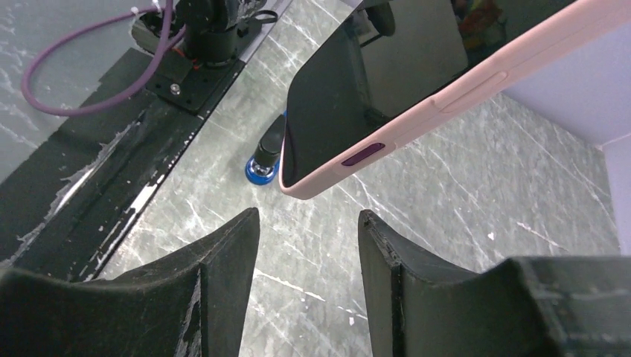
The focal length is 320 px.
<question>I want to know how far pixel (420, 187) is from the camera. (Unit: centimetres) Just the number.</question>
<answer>47.3</answer>
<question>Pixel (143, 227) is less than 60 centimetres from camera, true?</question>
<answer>yes</answer>
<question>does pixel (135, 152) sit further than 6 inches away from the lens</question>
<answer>yes</answer>
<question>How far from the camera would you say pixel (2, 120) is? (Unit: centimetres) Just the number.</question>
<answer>32.6</answer>
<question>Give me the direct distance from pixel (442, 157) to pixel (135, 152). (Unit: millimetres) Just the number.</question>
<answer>428</answer>
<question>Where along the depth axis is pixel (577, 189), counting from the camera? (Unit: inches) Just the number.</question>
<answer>23.4</answer>
